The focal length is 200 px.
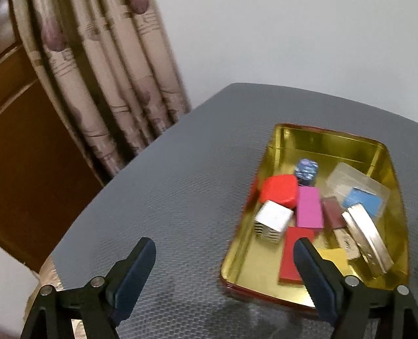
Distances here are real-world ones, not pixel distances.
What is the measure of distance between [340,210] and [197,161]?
0.742ft

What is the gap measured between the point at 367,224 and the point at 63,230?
31.04 inches

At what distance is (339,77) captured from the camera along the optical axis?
37.3 cm

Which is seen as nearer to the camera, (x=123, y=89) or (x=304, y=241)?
(x=304, y=241)

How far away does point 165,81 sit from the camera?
66.1 centimetres

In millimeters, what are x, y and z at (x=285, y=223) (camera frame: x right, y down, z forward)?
(73, 51, 181)

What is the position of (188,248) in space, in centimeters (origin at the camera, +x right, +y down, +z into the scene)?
(-2.4, 9.0, 22.1)

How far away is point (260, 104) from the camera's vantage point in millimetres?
434

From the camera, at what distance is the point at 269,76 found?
496 mm

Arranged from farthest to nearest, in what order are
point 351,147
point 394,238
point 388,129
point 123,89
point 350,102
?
point 123,89, point 350,102, point 388,129, point 351,147, point 394,238

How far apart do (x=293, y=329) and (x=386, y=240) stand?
0.145 m

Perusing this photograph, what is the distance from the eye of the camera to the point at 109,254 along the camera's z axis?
0.235 m

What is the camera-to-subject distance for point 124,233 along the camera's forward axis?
0.844 ft

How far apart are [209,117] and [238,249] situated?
12.75 inches

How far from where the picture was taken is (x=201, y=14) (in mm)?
466

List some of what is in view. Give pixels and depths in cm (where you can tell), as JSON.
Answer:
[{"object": "pink block", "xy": [309, 206], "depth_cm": 19.6}, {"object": "blue patterned cube", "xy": [306, 169], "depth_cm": 23.2}, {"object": "red block", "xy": [289, 255]}, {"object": "silver bar", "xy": [367, 241], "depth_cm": 13.7}, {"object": "white striped cube", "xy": [271, 221], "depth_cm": 18.4}, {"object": "blue block", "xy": [361, 199], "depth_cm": 18.0}]

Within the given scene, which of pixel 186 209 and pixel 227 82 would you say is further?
pixel 227 82

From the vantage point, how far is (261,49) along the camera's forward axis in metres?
0.453
